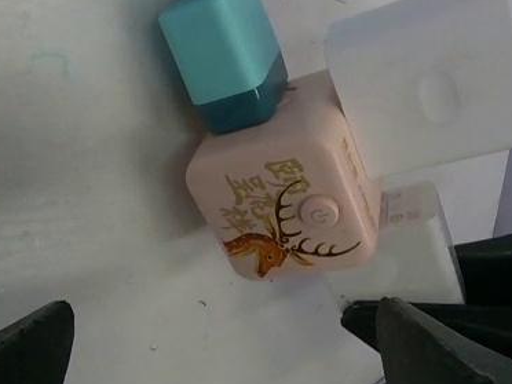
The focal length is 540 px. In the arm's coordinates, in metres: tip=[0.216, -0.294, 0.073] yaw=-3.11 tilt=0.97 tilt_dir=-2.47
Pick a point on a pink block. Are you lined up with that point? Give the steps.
Pink block: at (288, 198)
Spot straight below the gripper: (84, 249)
Offset right in the image ≈ 0.042 m
Offset up in the image ≈ 0.021 m
Image right, in the arm's axes = (cos(yaw), sin(yaw)) = (cos(-3.11), sin(-3.11)) = (-1.000, -0.032)
Image up, in the arm's axes = (-sin(yaw), cos(yaw)) = (0.032, -1.000)
Move = offset right * image right + offset up * image up = 0.042 * (-1.000, -0.032) + 0.021 * (0.032, -1.000) = (-0.041, -0.022) m
Target = tip + move = (0.216, -0.294) + (-0.041, -0.022) = (0.175, -0.316) m
Distance to move = sqrt((-0.041)^2 + (-0.022)^2) = 0.047 m
Lined up (within 0.02 m)? 0.047 >= 0.02, so no
